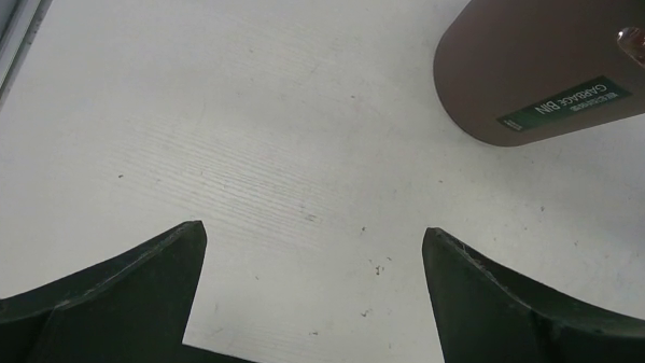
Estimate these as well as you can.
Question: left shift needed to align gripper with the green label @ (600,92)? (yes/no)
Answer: No

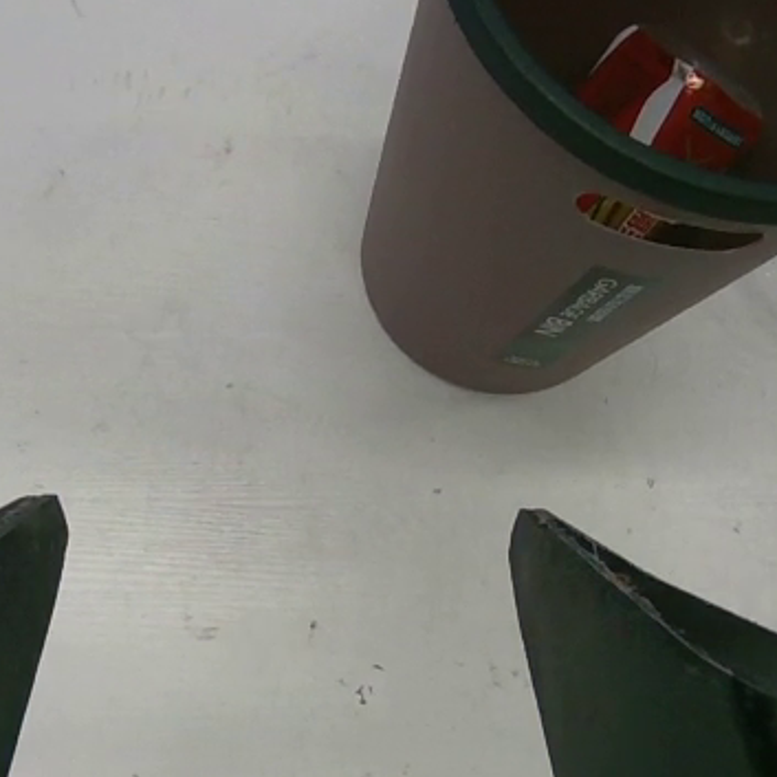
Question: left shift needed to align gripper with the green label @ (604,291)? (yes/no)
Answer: No

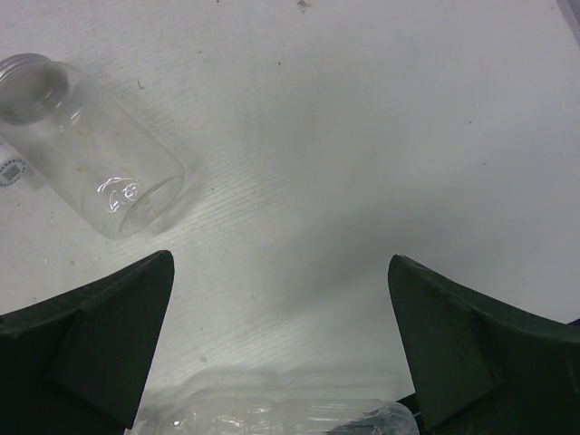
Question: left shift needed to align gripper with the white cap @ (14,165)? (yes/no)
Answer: Yes

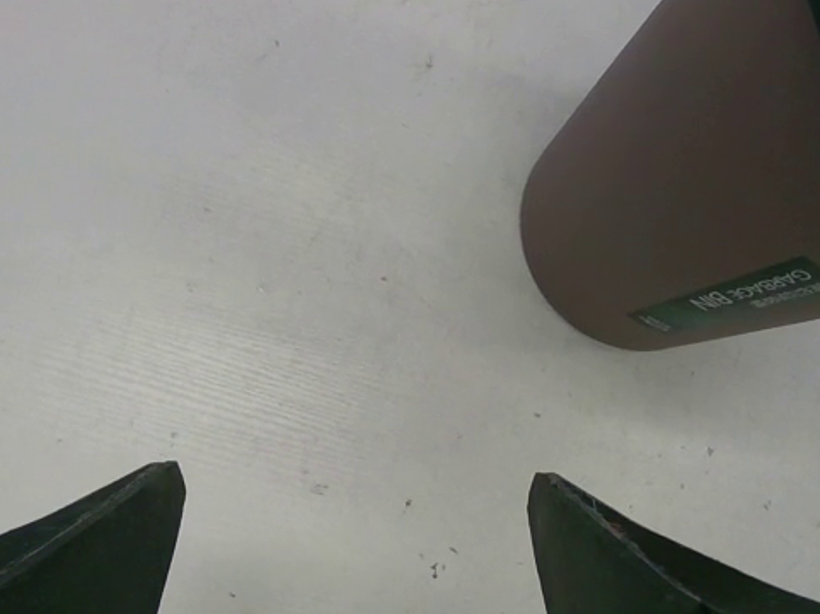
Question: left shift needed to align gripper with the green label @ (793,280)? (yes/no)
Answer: No

